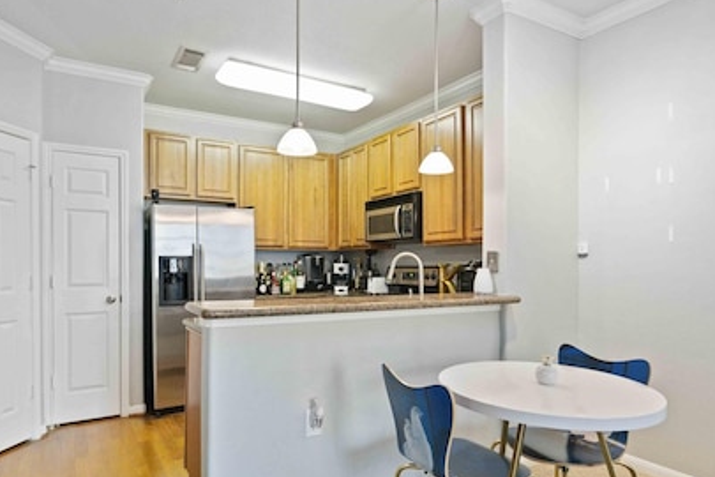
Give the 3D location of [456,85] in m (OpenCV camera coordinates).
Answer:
(0.81, -1.25, 4.09)

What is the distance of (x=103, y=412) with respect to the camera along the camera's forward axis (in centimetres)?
354

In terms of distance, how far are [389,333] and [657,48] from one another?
221cm

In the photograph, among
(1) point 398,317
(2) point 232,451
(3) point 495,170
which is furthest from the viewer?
(3) point 495,170

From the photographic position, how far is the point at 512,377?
1.90 m

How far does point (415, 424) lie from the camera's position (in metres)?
1.64

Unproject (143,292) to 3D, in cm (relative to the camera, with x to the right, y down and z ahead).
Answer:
(-180, 46, 384)

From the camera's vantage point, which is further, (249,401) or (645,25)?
(645,25)

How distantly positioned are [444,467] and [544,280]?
1.69 m

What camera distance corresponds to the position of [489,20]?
2968mm

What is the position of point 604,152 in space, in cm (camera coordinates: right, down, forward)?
(150, -51, 304)

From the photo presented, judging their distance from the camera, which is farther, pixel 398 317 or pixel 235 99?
pixel 235 99

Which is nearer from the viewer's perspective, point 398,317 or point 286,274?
point 398,317

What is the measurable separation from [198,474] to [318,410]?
673 mm

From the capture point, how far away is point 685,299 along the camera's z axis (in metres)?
2.64

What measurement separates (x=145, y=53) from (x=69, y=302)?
193 centimetres

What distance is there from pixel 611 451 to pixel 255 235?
3459 millimetres

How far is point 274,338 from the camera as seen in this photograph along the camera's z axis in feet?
6.54

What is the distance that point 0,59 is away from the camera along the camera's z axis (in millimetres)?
2986

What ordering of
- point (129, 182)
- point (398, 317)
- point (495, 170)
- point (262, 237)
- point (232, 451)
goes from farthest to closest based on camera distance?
point (262, 237) → point (129, 182) → point (495, 170) → point (398, 317) → point (232, 451)

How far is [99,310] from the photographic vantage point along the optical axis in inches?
141

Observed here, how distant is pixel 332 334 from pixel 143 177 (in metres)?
2.70

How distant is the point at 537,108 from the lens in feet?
9.77
